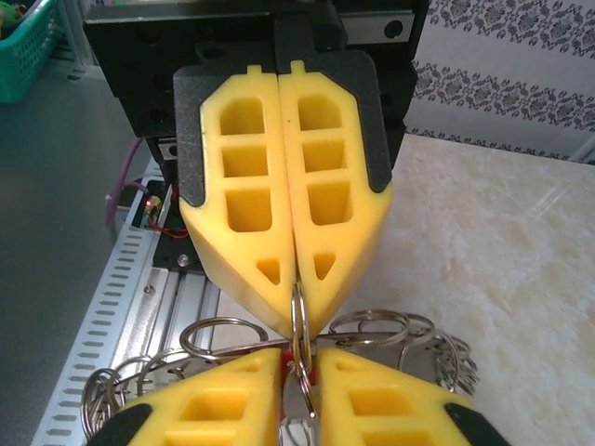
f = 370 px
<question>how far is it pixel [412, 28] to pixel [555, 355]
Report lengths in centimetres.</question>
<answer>About 47.4 centimetres.</answer>
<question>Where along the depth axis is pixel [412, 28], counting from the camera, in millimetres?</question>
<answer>About 120 millimetres.</answer>
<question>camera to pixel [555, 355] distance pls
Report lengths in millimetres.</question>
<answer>About 438 millimetres.</answer>
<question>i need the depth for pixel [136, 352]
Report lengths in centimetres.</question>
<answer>About 35.6 centimetres.</answer>
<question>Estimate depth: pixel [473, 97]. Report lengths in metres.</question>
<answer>About 0.691 metres.</answer>
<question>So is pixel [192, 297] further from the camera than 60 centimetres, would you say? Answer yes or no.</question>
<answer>No.</answer>
